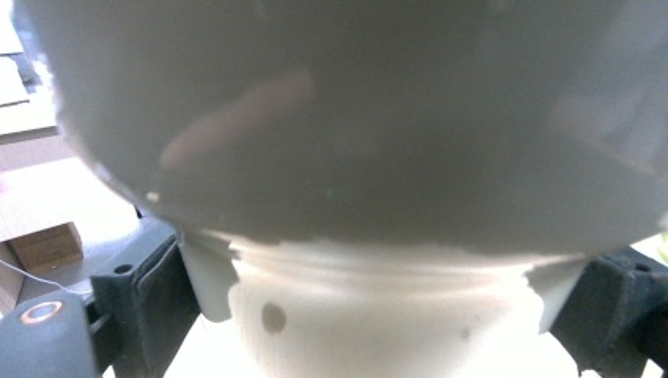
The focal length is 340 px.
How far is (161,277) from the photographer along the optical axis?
0.07 meters

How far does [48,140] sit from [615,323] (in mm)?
1517

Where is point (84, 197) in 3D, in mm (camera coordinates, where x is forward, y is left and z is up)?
(1280, 942, -31)

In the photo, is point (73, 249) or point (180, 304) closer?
point (180, 304)

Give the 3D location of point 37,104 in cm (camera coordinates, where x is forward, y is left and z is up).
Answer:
(117.4, 102.8, 29.3)

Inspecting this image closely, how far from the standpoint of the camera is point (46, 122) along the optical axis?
1.12 m

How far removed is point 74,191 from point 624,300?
61.61 inches

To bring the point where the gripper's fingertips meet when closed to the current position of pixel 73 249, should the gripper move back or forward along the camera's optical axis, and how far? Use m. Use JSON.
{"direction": "forward", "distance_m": 1.504}

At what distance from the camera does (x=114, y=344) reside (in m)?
0.07

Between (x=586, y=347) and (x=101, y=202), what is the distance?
1571 millimetres

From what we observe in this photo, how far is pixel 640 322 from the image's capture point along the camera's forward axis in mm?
67

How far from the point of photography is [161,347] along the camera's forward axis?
0.241 ft

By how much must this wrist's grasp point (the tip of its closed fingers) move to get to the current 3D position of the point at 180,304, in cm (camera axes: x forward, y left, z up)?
(-3.4, 4.5, -1.9)

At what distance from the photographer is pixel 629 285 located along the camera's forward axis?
0.06 m

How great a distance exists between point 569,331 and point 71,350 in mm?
98

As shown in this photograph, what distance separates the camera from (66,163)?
1211 mm

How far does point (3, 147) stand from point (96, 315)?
146.6 centimetres

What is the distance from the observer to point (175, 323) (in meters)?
0.08

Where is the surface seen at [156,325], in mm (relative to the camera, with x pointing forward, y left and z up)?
(72, 37, -29)

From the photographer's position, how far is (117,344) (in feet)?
0.22
